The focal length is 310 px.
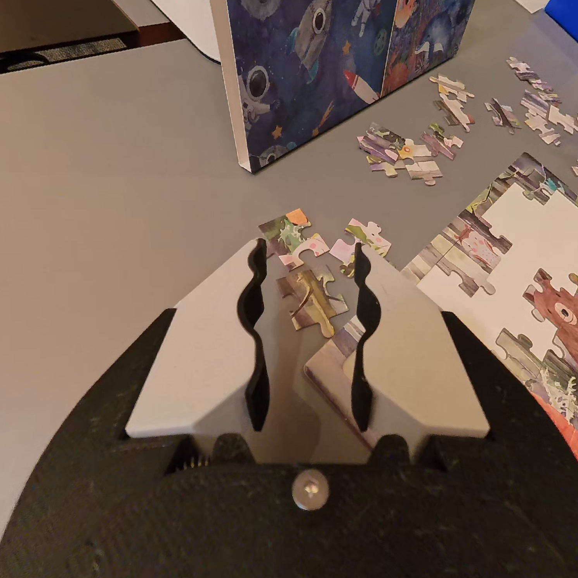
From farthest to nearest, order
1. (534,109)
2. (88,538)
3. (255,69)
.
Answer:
1. (534,109)
2. (255,69)
3. (88,538)

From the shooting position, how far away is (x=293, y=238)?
0.627 ft

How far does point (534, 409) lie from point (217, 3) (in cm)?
18.6

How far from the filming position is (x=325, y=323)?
17.3cm

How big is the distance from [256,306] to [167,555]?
0.064m

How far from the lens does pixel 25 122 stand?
0.189 metres

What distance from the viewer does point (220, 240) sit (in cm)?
18.3

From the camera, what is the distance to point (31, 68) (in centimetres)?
20.5

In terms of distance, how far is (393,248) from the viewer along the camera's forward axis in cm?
20.3

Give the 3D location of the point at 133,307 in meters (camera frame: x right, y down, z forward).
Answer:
(-0.074, 0.008, 0.160)

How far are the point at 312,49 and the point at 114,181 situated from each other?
138 mm

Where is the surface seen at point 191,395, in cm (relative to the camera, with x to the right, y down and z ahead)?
(-2.1, 2.3, 7.2)

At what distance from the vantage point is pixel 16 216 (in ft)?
0.549

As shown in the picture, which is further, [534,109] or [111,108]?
[534,109]

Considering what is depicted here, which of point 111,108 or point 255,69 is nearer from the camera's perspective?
point 255,69

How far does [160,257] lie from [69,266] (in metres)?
0.040

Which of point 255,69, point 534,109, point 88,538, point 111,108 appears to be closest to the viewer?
point 88,538

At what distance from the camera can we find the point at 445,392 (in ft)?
0.223

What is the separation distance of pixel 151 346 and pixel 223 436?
0.034m

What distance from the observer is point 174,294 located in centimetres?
16.6

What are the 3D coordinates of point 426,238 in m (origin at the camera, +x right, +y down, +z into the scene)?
(0.098, -0.036, 0.211)

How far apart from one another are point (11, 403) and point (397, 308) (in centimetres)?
15.5
